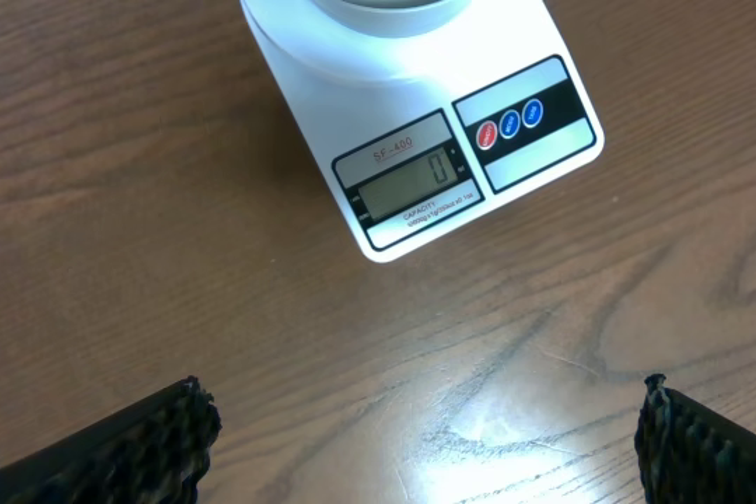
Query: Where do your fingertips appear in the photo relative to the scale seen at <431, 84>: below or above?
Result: below
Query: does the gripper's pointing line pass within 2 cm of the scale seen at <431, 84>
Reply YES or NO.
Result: NO
